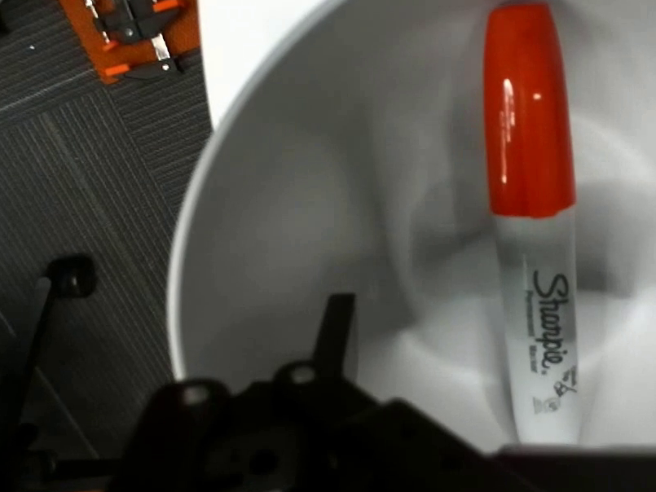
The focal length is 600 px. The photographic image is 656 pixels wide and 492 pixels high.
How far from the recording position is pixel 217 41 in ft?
0.583

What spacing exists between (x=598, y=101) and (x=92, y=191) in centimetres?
94.7

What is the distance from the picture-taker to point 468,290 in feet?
0.604

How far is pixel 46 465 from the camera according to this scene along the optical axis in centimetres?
83.1

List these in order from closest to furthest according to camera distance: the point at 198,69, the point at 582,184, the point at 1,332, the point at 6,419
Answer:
the point at 582,184
the point at 198,69
the point at 6,419
the point at 1,332

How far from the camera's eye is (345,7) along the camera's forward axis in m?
0.107

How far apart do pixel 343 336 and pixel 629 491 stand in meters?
0.067

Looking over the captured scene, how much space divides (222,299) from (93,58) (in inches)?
34.57

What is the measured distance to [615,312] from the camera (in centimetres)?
18.1

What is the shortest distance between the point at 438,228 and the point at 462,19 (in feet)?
0.210

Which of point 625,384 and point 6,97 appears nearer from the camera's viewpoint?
point 625,384

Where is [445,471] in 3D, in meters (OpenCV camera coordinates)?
(0.016, 0.031, 0.082)

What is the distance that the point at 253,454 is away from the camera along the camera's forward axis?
0.379 ft

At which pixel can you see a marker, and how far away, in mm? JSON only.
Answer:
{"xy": [534, 198], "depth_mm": 145}

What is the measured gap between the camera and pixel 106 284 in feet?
3.446

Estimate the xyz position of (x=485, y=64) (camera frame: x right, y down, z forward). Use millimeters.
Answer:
(39, -45, 143)

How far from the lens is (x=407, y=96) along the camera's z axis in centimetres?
15.7

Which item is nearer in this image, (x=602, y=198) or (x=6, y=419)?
(x=602, y=198)
